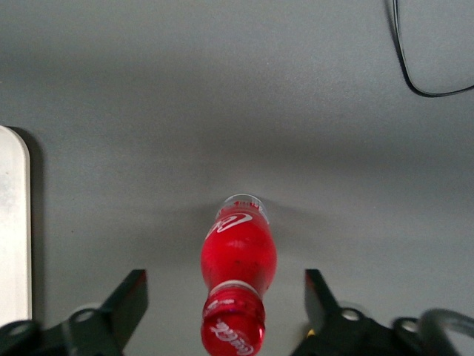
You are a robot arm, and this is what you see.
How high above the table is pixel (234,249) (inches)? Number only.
5.3
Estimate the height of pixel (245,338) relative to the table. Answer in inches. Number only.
7.3
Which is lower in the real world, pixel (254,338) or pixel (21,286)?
pixel (21,286)
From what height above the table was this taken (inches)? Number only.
11.6
